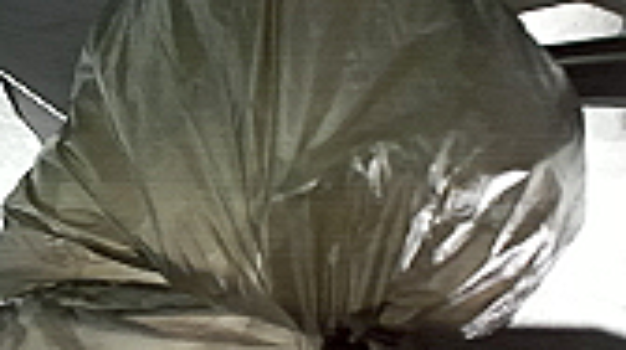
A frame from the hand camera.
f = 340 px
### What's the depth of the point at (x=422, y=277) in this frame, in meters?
0.138 meters.

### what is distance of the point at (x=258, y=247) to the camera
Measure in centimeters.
13.3 centimeters.

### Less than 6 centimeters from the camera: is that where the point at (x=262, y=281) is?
No.

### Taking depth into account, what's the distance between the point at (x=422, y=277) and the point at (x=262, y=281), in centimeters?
6.5 centimeters.

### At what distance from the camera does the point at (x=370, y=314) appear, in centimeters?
13.9 centimeters.

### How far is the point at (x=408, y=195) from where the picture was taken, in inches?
5.1 inches.

